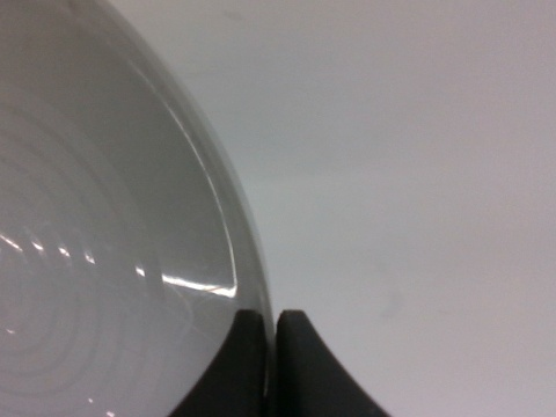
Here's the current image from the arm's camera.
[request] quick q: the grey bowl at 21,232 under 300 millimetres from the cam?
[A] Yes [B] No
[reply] [A]
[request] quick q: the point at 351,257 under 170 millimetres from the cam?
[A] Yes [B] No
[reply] [B]
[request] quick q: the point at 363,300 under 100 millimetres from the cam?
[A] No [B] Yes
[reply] [A]
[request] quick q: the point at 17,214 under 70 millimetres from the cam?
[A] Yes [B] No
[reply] [B]
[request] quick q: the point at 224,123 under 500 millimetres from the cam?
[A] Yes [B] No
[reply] [A]
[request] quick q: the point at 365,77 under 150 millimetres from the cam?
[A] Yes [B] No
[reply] [B]
